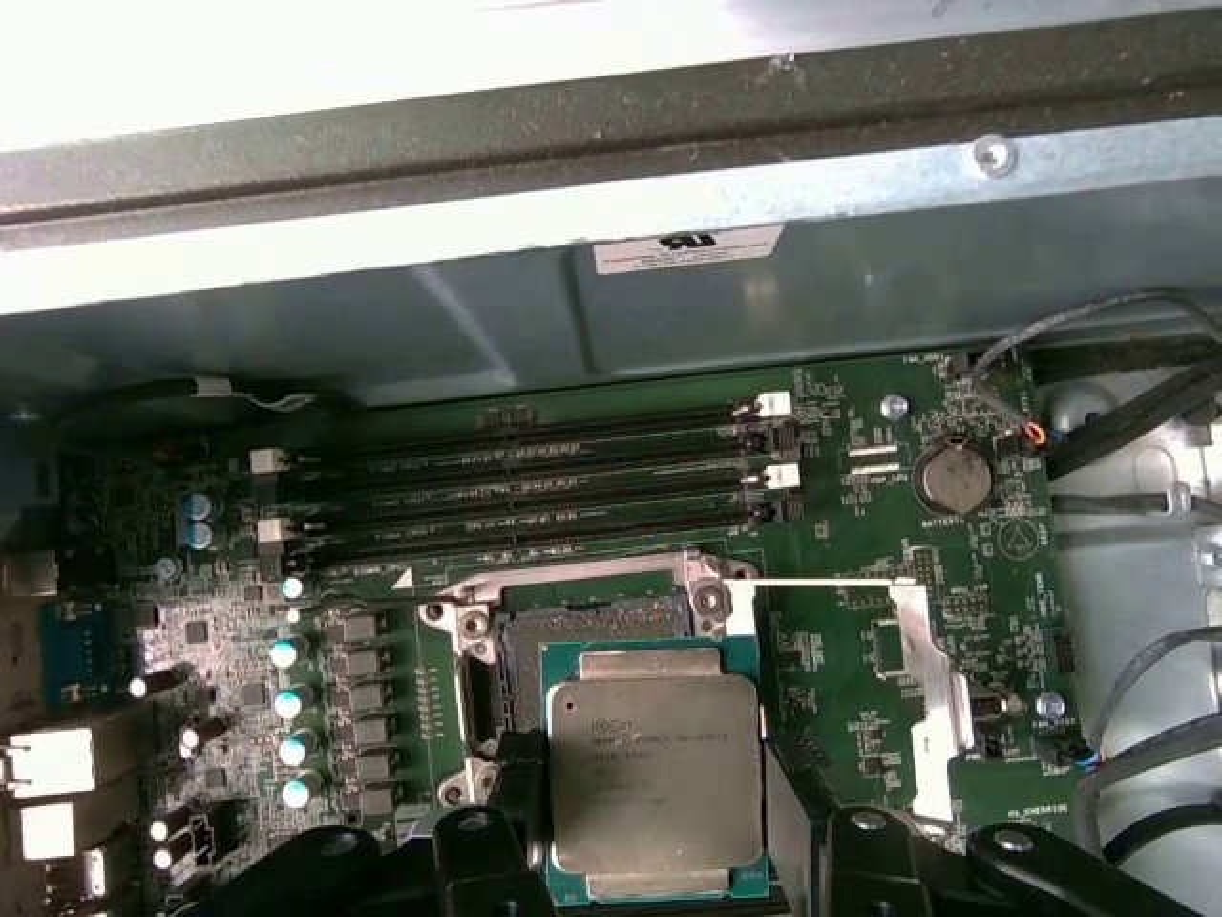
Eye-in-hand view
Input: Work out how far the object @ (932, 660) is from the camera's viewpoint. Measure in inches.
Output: 7.0 inches
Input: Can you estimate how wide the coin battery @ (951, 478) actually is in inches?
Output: 0.9 inches
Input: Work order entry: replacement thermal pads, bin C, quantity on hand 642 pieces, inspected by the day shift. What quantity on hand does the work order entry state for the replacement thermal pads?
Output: 642 pieces
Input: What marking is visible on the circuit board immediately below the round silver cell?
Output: The word "BATTERY" is printed in white lettering below the cell.
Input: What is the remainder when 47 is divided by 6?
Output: The remainder is 5, because 6 multiplied by 7 equals 42.
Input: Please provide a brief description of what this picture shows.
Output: A black two-fingered gripper holds a processor over an open socket on a green motherboard inside a metal computer case.
